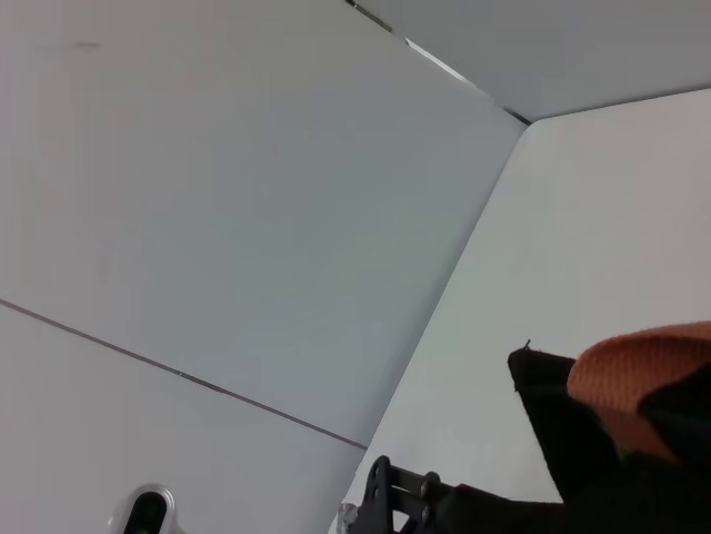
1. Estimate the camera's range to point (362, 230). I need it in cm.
About 71.4 centimetres
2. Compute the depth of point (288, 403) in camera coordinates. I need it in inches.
About 27.9 inches
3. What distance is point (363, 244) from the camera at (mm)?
About 716 millimetres
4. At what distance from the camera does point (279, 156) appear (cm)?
About 67.2 centimetres
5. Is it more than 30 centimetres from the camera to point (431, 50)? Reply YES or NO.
YES
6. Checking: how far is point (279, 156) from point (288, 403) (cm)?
About 25.7 centimetres
